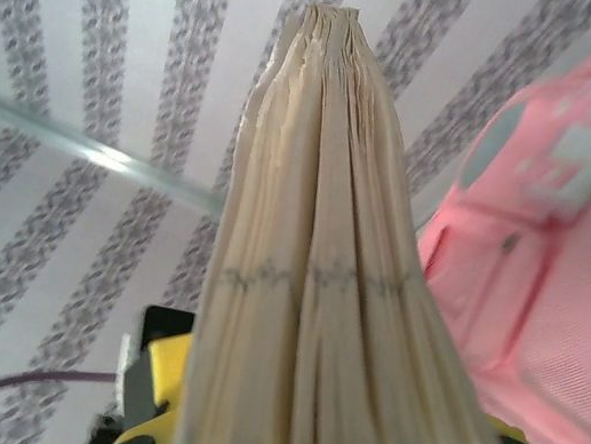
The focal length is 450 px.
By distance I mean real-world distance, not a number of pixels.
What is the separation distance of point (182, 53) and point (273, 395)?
0.703m

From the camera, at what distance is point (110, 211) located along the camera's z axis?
0.872 m

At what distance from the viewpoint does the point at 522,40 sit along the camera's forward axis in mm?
545

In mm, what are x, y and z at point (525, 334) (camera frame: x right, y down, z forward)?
(160, 78, 301)

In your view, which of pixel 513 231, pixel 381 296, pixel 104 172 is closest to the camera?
pixel 381 296

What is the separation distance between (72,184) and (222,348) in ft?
2.950

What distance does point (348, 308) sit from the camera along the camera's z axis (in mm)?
70

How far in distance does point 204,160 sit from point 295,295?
32.50 inches

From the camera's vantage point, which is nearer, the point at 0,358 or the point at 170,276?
the point at 0,358

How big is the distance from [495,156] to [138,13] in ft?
1.753

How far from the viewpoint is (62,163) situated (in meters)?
0.875

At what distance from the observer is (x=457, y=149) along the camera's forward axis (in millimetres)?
706

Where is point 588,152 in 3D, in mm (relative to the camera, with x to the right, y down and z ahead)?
(206, -49, 299)

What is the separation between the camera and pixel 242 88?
71.2 cm

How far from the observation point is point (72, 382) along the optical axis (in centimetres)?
72.4

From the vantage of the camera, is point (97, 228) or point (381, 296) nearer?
point (381, 296)

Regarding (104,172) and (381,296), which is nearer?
(381,296)

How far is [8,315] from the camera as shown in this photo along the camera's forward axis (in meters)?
0.732

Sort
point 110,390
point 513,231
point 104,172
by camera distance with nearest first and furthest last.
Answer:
point 513,231 → point 110,390 → point 104,172

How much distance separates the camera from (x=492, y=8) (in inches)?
20.71

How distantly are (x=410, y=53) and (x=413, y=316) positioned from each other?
0.600 m

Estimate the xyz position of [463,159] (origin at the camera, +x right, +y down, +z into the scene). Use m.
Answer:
(0.277, -0.103, 0.718)

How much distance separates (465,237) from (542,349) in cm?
13.3
